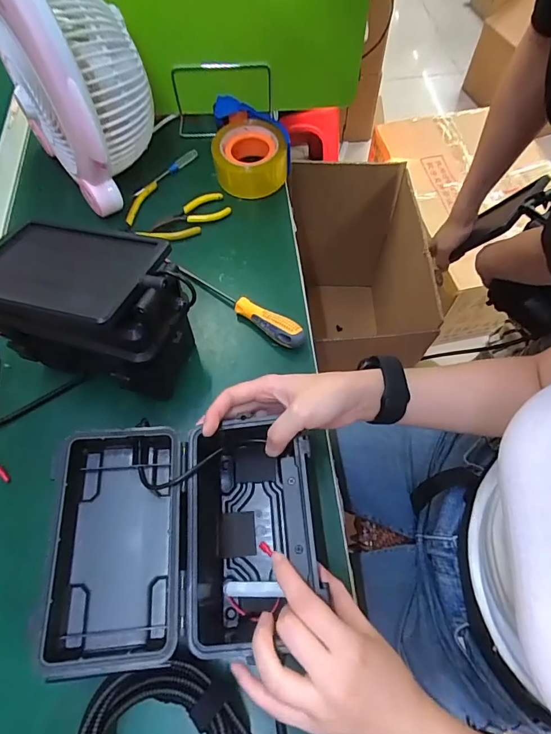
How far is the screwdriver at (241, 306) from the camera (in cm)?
51.2
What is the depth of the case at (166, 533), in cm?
36.7
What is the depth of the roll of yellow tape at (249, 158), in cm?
60.5
